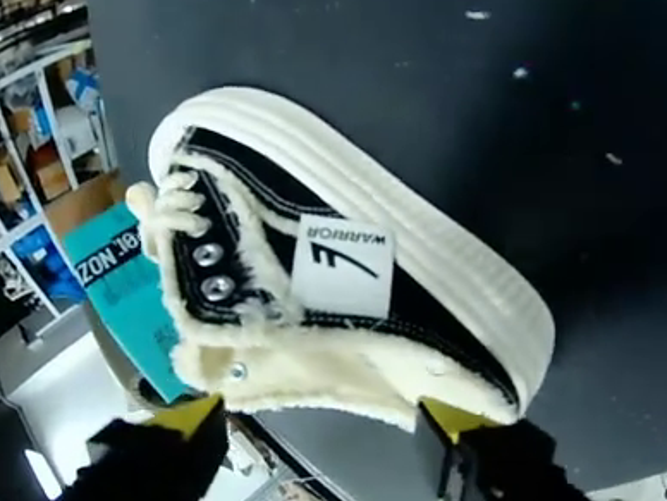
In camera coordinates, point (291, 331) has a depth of 11 cm.
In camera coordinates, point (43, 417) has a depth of 274 cm.
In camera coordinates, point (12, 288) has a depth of 266 cm.
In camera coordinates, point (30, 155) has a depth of 202 cm.
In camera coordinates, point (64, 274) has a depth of 286 cm.
